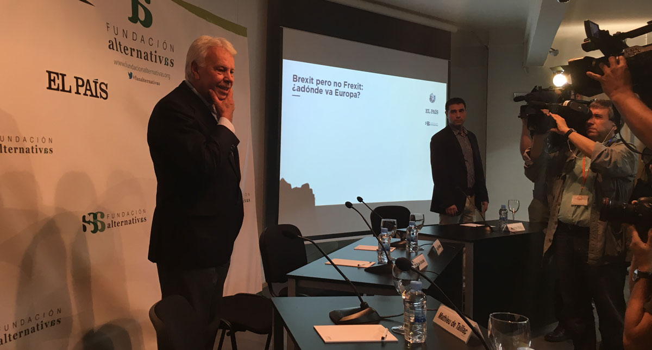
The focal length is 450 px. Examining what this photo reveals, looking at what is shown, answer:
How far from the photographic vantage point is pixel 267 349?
2.32 metres

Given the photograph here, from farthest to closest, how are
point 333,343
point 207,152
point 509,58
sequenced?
point 509,58
point 207,152
point 333,343

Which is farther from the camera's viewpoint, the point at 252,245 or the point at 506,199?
the point at 506,199

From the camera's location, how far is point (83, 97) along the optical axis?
2.22 m

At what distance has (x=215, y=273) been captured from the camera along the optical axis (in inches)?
71.7

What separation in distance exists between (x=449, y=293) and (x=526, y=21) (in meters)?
4.59

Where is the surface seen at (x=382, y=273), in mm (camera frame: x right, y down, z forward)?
(258, 453, 2045)

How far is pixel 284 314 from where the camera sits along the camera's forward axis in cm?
147

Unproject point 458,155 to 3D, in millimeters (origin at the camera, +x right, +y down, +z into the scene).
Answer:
(1129, -166, 3791)

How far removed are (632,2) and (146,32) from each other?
505 centimetres

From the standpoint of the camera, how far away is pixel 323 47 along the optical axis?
4.46 meters

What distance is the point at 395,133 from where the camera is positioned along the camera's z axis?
508 cm

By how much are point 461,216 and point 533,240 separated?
68cm

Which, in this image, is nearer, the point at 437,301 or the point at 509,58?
the point at 437,301

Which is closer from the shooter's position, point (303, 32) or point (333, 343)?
point (333, 343)

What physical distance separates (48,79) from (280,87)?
2330 millimetres

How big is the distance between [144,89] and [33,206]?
0.97 meters

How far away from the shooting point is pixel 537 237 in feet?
11.0

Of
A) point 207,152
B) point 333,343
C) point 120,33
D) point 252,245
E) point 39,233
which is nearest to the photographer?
point 333,343

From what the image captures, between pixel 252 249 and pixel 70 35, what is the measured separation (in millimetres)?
2195

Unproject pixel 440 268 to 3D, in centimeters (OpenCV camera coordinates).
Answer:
(56, 46, 217)

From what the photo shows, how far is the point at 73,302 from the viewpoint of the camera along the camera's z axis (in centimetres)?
210

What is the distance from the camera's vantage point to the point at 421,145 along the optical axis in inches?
209
